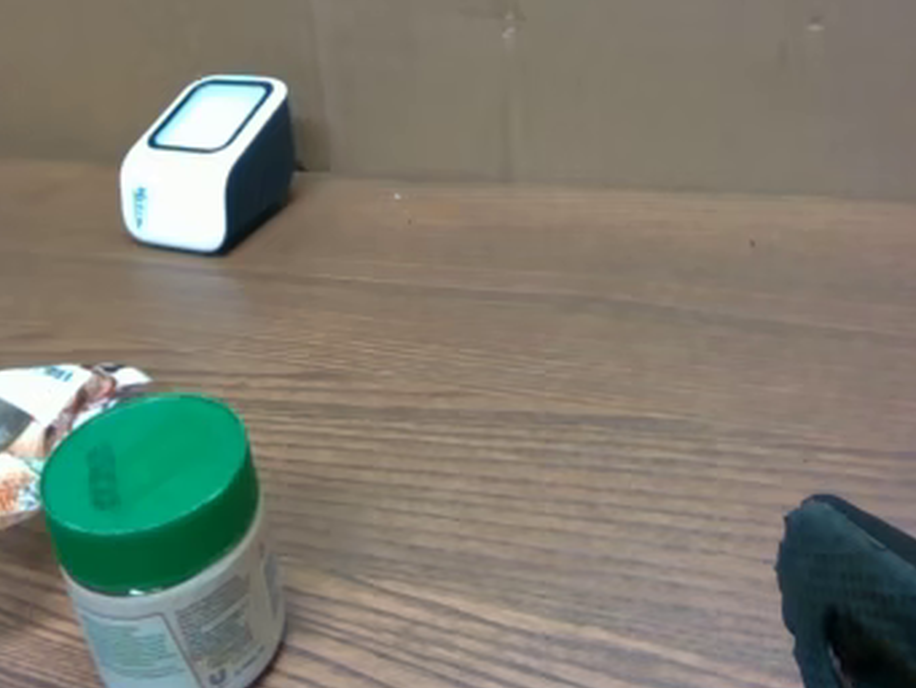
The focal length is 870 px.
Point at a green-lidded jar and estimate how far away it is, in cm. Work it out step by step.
Location: (149, 485)
Edges: (67, 583), (261, 527)
Size in pixels = √((261 - 67)² + (583 - 527)²) = 202 px
Actual size ≈ 5.9 cm
Depth = focal length × actual size / size in pixels = 870 × 5.9 / 202 = 25.4 cm
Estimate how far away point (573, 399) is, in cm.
41.2
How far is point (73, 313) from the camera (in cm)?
54.2
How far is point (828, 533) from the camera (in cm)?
8.6
